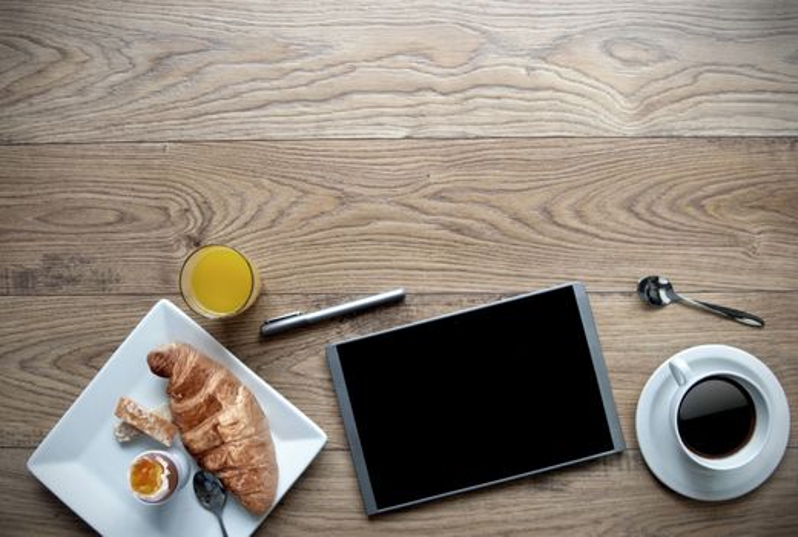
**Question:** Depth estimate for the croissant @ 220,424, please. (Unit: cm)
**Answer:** The croissant @ 220,424 sits about 98.8 centimeters away.

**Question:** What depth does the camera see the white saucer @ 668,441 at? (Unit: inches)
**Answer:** About 39.9 inches.

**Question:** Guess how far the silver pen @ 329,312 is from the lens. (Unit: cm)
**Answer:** Estimated at 103.1 centimeters.

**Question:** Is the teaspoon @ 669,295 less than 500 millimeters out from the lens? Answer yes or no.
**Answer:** no

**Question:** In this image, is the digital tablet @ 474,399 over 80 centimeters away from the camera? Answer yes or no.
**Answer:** yes

